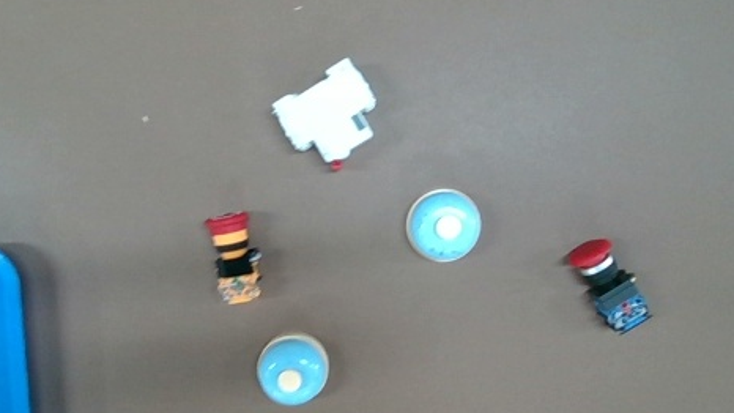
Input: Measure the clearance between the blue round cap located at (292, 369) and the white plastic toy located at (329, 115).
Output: approximately 0.148 m
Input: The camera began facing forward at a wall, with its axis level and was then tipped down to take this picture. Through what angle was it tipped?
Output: approximately 87 degrees
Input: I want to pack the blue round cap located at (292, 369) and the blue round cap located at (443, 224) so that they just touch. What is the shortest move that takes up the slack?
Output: approximately 0.118 m
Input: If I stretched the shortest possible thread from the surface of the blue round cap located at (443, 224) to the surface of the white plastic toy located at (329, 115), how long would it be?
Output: approximately 0.066 m
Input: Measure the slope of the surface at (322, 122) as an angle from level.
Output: approximately 1 degree
